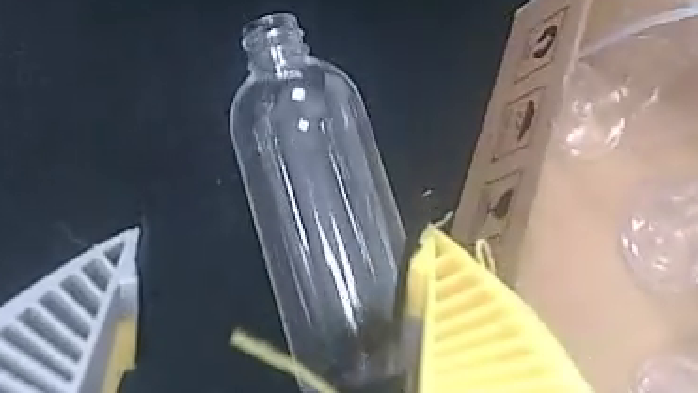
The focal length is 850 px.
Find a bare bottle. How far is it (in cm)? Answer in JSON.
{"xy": [315, 213], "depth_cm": 23.4}
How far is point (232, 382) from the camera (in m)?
0.252
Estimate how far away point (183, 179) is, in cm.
26.6
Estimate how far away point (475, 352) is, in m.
0.103
